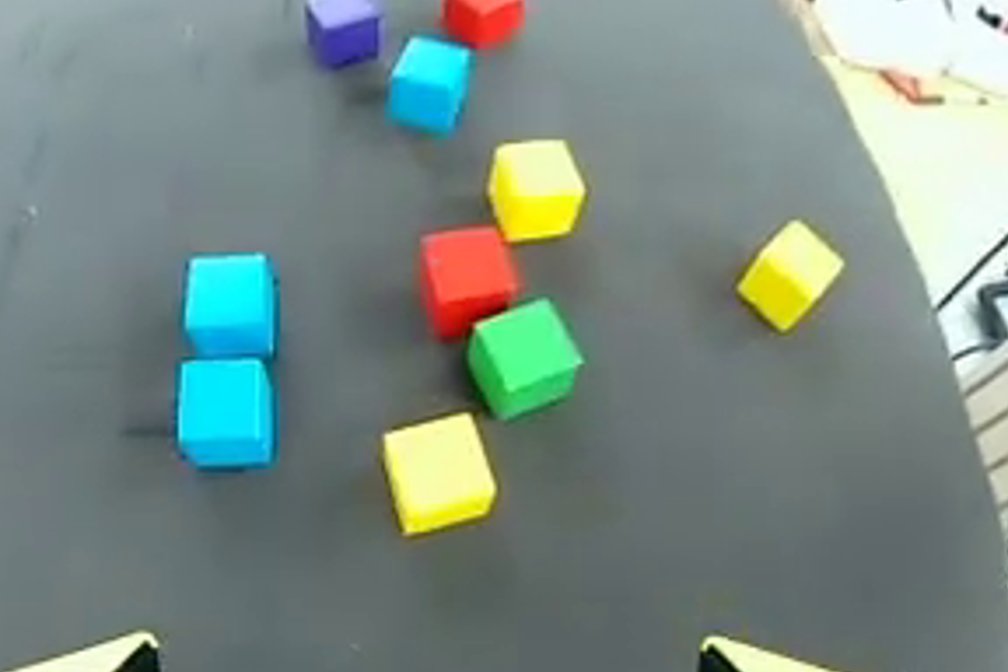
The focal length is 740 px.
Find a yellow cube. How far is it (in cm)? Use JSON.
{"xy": [435, 460], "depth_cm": 25.1}
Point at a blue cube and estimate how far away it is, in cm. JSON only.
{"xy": [225, 400], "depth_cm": 25.7}
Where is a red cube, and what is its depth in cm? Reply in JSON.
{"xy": [467, 260], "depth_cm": 28.4}
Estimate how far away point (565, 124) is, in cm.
35.7
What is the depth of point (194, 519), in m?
0.266
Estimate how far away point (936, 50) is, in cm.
149.9
